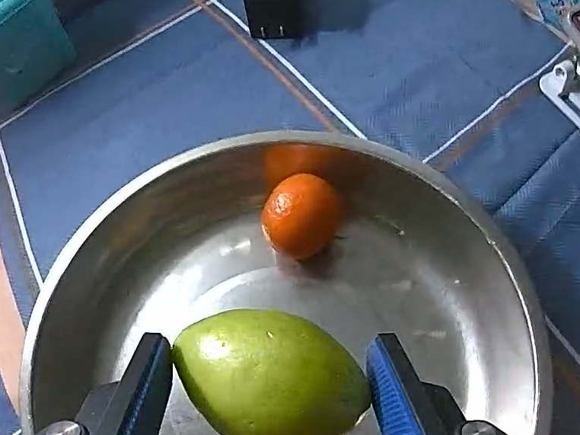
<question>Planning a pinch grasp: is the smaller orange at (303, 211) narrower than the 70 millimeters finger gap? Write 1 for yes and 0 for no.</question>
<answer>1</answer>
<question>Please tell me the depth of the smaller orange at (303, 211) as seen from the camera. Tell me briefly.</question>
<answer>The range from the camera to the smaller orange at (303, 211) is 207 millimeters.</answer>
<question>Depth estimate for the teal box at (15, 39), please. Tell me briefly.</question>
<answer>The camera sees the teal box at (15, 39) at a depth of 290 millimeters.</answer>
